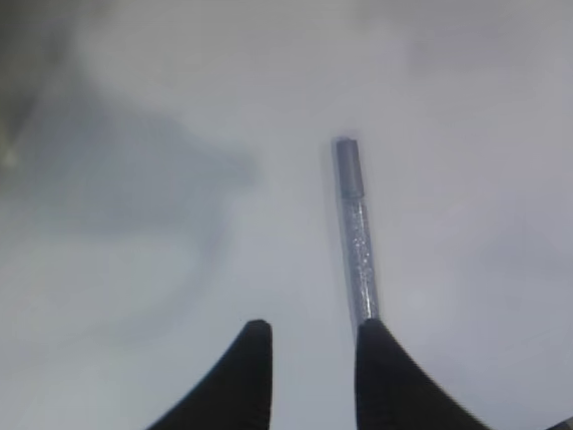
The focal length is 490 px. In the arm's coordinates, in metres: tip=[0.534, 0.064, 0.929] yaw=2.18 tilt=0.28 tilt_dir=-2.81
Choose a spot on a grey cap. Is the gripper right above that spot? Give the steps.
Grey cap: pixel (351, 182)
Spot straight below the gripper: (289, 250)
Offset right in the picture ≈ 0.034 m
Offset up in the picture ≈ 0.040 m
Picture right, in the arm's axes = (cos(yaw), sin(yaw)) = (cos(2.18), sin(2.18)) = (-0.572, 0.820)
Picture up, in the arm's axes = (-sin(yaw), cos(yaw)) = (-0.820, -0.572)
Move = offset right × picture right + offset up × picture up = 0.034 × (-0.572, 0.820) + 0.040 × (-0.820, -0.572) = (-0.052, 0.005) m
Target = tip + move = (0.534, 0.064) + (-0.052, 0.005) = (0.482, 0.069) m
Distance to move = √((-0.052)² + 0.005²) = 0.052 m
Lined up (within 0.02 m)? 0.052 ≥ 0.02, so no
